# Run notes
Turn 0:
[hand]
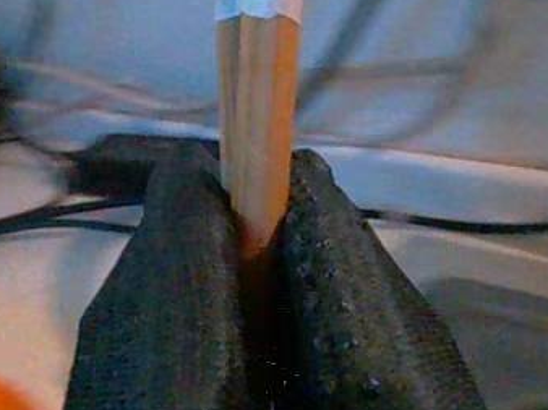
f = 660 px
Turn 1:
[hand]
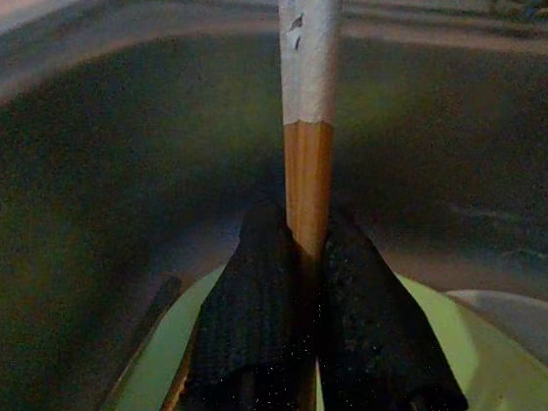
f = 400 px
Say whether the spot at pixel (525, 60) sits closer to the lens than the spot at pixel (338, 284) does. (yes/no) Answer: no
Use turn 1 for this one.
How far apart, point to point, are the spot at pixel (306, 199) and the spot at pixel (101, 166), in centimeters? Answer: 16.1
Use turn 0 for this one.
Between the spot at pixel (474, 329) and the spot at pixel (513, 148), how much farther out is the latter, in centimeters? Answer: 4.9
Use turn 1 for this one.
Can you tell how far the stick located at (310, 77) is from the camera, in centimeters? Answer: 7.8
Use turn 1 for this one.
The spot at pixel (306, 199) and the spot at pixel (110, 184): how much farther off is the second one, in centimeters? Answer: 13.9
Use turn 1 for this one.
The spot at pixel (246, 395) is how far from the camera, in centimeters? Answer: 5.6
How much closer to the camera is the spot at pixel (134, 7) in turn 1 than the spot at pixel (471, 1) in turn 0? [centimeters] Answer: 9.7
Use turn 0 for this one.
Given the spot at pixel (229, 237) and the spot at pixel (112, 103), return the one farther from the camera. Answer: spot at pixel (112, 103)
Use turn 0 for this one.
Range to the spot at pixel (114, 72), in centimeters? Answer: 48.9
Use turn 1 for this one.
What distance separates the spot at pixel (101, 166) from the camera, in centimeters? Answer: 20.5
